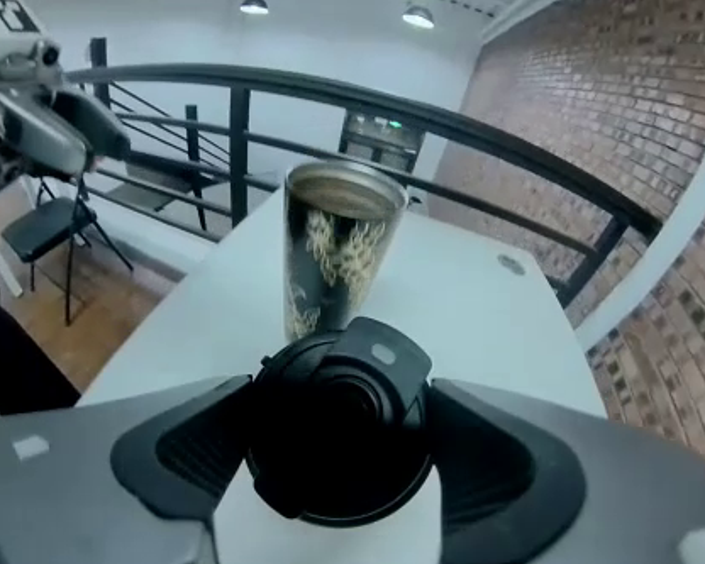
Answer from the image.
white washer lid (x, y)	Not found
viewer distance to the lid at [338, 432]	4 in
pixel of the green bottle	Green bottle not found
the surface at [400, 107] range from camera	24 in
